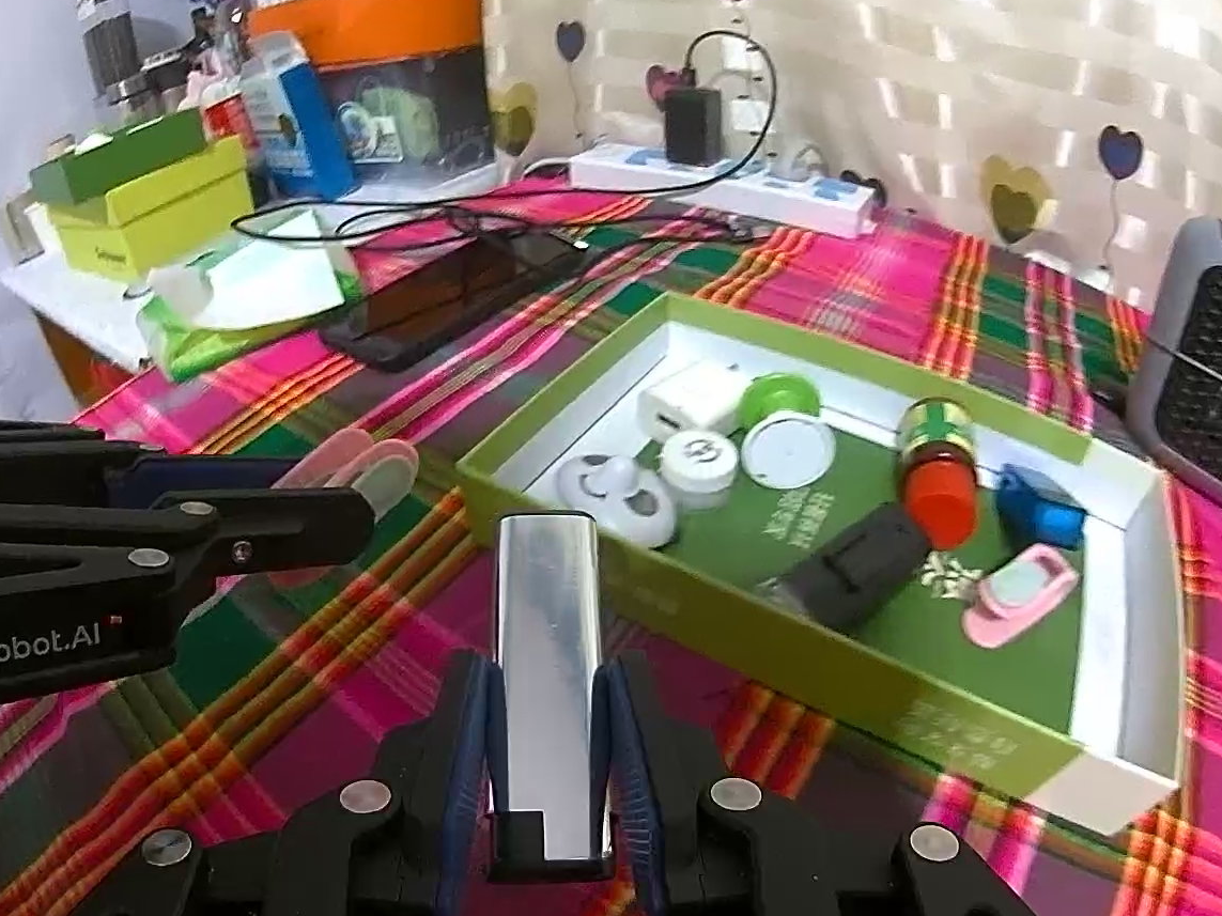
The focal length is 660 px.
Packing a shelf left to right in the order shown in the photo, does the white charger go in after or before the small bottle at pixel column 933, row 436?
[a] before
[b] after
a
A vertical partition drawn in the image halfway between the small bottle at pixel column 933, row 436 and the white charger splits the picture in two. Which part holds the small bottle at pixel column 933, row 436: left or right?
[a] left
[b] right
b
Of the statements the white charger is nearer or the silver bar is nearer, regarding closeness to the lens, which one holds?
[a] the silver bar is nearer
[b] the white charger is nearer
a
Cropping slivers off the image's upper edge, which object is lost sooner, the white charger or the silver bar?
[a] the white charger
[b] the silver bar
a
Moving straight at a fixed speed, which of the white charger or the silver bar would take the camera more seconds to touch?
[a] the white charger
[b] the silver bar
a
